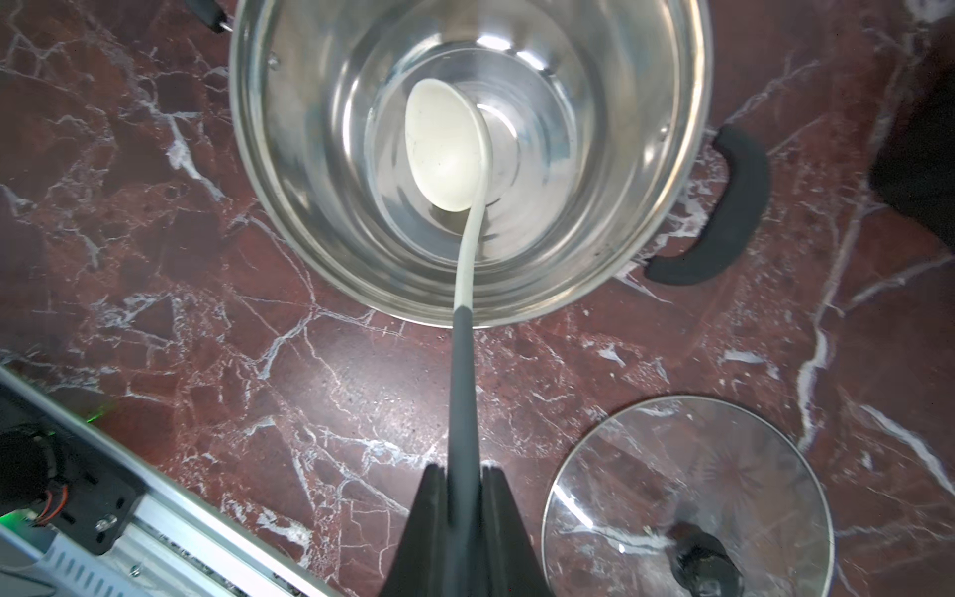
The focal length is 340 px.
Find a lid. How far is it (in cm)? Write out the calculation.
Location: (684, 458)
Opposite edges: (549, 496), (823, 496)
Apparent size = 823 - 549 = 274 px
Real size: about 23.7 cm
Distance from the camera = focal length * real size / apparent size = 340 * 23.7 / 274 = 29.4 cm
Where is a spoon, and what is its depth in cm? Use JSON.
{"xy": [445, 127], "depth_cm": 20.9}
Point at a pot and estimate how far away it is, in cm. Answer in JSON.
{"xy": [585, 79], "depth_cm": 25.9}
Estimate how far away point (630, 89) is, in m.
0.219
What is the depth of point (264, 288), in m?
0.309
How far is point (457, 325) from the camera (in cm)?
12.1
